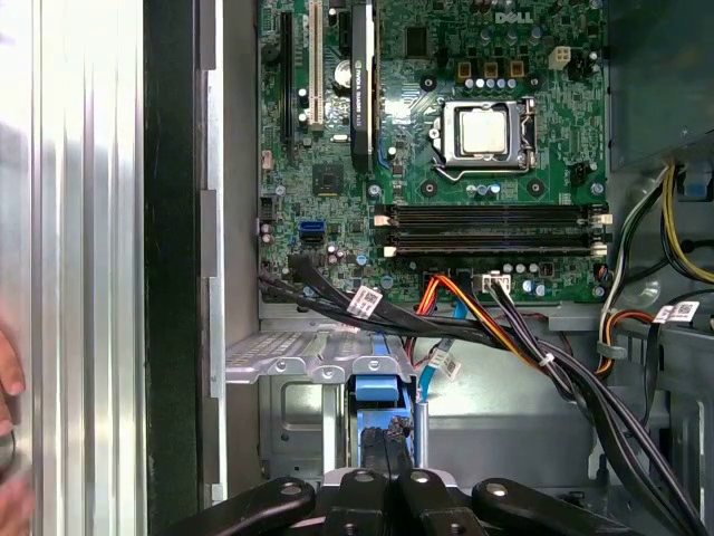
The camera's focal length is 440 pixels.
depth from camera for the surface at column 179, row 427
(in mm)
Looks like 155 millimetres.
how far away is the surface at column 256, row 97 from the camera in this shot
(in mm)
It's 310 millimetres away.
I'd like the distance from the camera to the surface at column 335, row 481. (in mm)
Around 115 millimetres.
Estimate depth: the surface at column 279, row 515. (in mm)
97 millimetres or so.
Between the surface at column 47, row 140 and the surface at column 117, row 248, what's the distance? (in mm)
Estimated: 99 millimetres.
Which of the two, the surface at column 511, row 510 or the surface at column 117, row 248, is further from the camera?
The surface at column 117, row 248 is further away.
